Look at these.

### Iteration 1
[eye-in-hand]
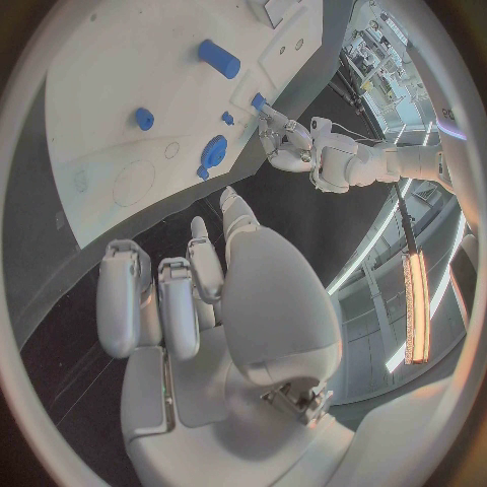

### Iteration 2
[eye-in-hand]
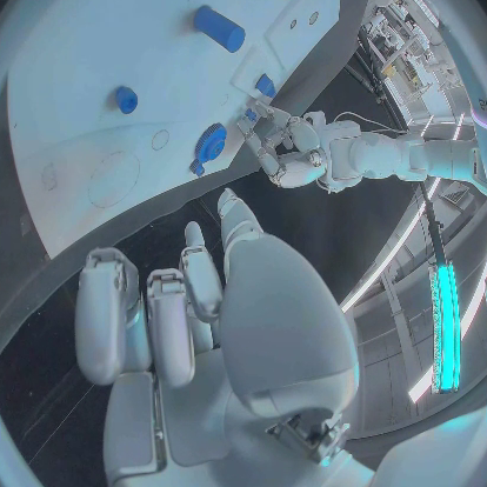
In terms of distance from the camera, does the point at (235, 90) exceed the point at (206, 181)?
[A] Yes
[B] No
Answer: [B] No
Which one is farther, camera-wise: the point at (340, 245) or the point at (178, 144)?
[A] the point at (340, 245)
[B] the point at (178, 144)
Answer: [A] the point at (340, 245)
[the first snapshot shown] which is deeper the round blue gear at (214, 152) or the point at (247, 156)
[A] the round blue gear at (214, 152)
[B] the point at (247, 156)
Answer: [B] the point at (247, 156)
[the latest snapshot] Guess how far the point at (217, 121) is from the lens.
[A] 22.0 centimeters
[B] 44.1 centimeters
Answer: [A] 22.0 centimeters
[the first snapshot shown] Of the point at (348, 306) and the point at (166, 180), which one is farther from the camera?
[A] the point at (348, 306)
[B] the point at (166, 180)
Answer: [A] the point at (348, 306)
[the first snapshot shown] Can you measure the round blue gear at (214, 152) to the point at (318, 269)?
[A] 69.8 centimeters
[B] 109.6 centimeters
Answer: [B] 109.6 centimeters
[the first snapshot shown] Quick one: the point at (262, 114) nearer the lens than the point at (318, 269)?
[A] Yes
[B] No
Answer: [A] Yes
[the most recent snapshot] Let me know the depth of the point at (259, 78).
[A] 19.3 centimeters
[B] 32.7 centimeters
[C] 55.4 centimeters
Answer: [A] 19.3 centimeters
